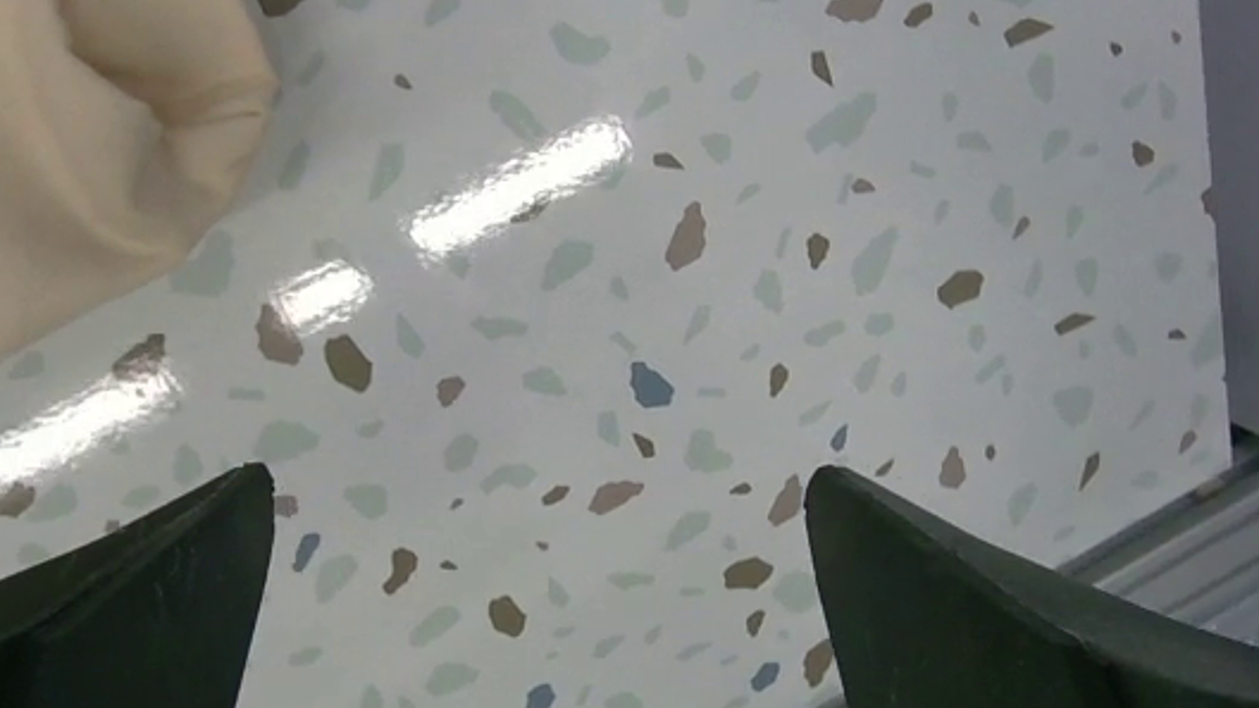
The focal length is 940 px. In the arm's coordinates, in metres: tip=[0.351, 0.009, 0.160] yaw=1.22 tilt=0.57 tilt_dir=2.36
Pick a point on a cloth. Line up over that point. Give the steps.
Cloth: at (22, 82)
Spot straight below the gripper: (418, 262)
Error right in the image ≈ -0.100 m
Error up in the image ≈ 0.056 m
Image right, in the arm's axes = (cos(yaw), sin(yaw)) = (cos(1.22), sin(1.22)) = (0.344, 0.939)
Image up, in the arm's axes = (-sin(yaw), cos(yaw)) = (-0.939, 0.344)
Move = error right × image right + error up × image up = -0.100 × (0.344, 0.939) + 0.056 × (-0.939, 0.344) = (-0.087, -0.075) m
Target = tip + move = (0.351, 0.009) + (-0.087, -0.075) = (0.264, -0.066) m
Distance to move = √((-0.087)² + (-0.075)²) = 0.115 m
Lined up to begin with (within 0.02 m)? 0.115 ≥ 0.02, so no
